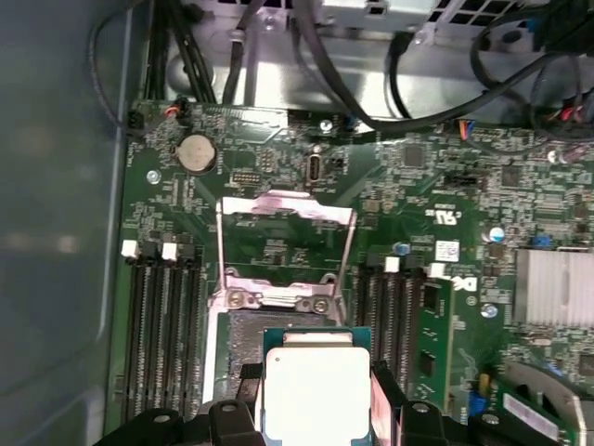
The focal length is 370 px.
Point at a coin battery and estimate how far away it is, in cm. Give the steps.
Position in the image: (196, 153)
Opposite edges: (183, 139), (211, 168)
Size in the image = √((211 - 183)² + (168 - 139)²) = 40 px
Real size ≈ 2.2 cm
Depth = focal length · real size / size in the image = 370 · 2.2 / 40 = 20.4 cm
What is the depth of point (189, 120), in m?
0.21
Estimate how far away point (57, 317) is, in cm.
15.5
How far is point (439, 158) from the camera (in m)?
0.21
